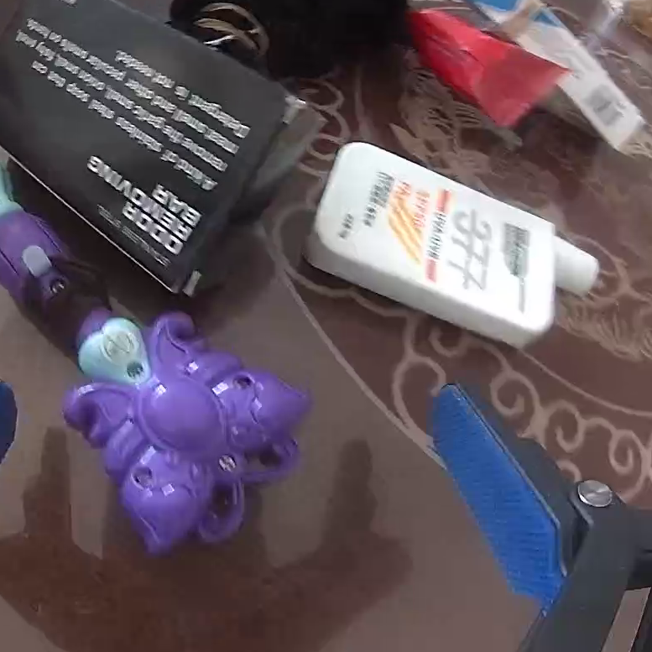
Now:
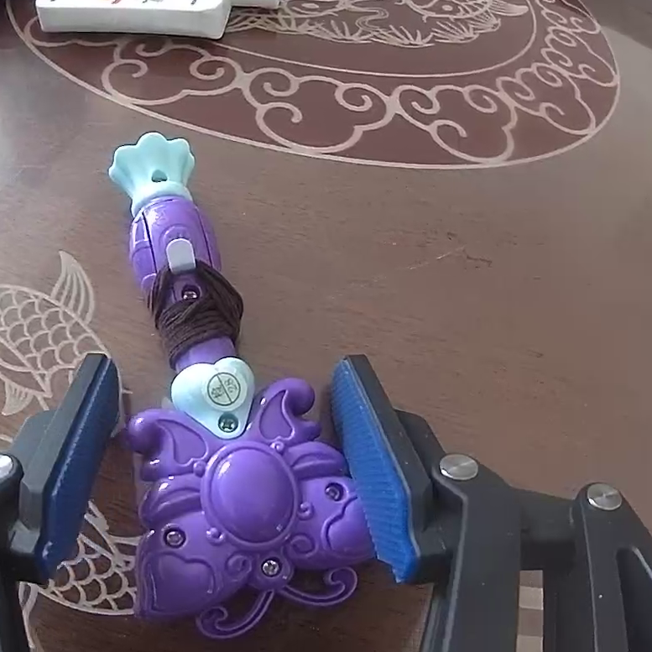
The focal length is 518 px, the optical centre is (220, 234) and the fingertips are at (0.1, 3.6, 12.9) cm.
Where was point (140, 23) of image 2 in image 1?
[455, 314]
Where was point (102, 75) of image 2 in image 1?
[393, 380]
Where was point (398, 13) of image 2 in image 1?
out of view
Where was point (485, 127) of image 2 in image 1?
out of view
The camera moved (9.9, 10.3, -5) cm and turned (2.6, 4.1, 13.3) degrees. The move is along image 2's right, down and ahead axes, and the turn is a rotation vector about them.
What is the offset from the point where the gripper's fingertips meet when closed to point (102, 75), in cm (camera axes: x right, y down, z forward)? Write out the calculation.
In image 1: (393, 380)
Lens distortion: noticeable, but triangulation still works here
With the camera's turn undone = (393, 380) rotated by (-2.6, -4.1, -13.3) degrees = (386, 363)
Shift in y = 363 - 75 = 288 px
Pixels from centre = 363 - 234 = 129 px
Depth = (focal length * move down - pixels from centre * move ahead) / shift = (518 * 10.3 - 129 * (-5)) / 288 = (5335.4 - (-645)) / 288 = 5980.4 / 288 = 20.8 cm
Right of the camera ≈ -5.0 cm
Down from the camera ≈ -6.8 cm
Offset = (right, down, depth) - fingertips = (-5.0, -6.8, 20.8) - (0.1, 3.6, 12.9) = (-5.1, -10.4, 7.9) cm
Between the fingers? no
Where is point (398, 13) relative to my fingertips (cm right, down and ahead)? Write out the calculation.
In image 1: out of view, so can't triangulate
Depth by eye ≈ 22.8 cm
Right of the camera ≈ 8.8 cm
Down from the camera ≈ -10.9 cm
Offset = (right, down, depth) - fingertips = (8.8, -10.9, 22.8) - (0.1, 3.6, 12.9) = (8.7, -14.5, 9.9) cm
Between the fingers? no
